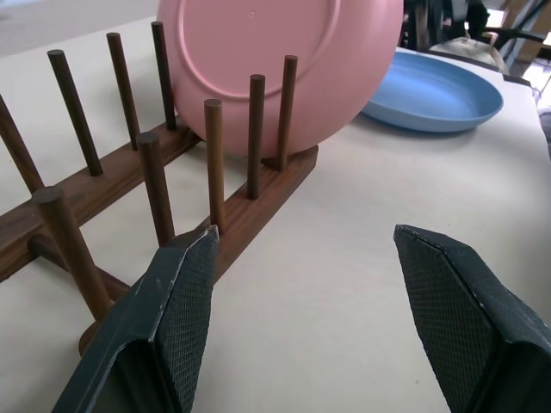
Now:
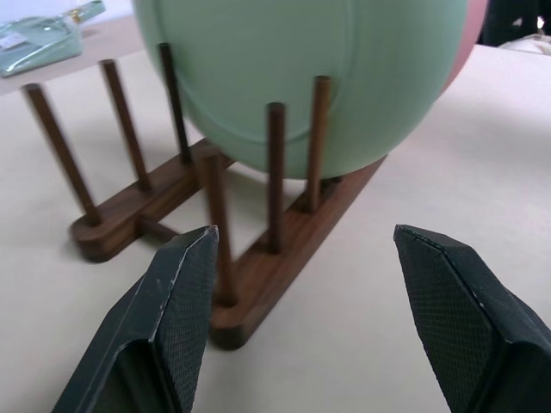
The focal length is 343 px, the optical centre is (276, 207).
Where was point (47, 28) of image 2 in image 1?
out of view
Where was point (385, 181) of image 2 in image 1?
[307, 186]
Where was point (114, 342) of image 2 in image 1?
on the gripper
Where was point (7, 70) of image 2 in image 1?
out of view
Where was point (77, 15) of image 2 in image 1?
out of view
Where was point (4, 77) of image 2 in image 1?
out of view
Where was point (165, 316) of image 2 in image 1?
on the gripper
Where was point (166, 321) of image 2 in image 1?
on the gripper
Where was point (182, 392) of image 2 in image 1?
on the gripper
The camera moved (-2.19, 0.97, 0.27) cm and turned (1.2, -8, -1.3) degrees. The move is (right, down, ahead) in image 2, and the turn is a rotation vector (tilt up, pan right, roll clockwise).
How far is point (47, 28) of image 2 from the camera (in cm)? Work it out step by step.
Same point in image 1: out of view, so can't triangulate
Depth by eye ≈ 48.3 cm
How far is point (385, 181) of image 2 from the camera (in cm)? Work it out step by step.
Same point in image 1: (307, 186)
Lens distortion: small
Without the rotation = (307, 186) rotated by (-1.2, 8, 1.3) degrees = (357, 194)
Disparity in x = 357 − 385 = -28 px
Pixels from centre = 357 − 276 = 81 px
Depth = (focal length × move right − pixels from centre × move ahead) ÷ disparity = (343 × (-2.19) − 81 × 0.27) ÷ (-28) = (-751.17 − 21.87) ÷ (-28) = -773.04 ÷ (-28) = 27.6 cm
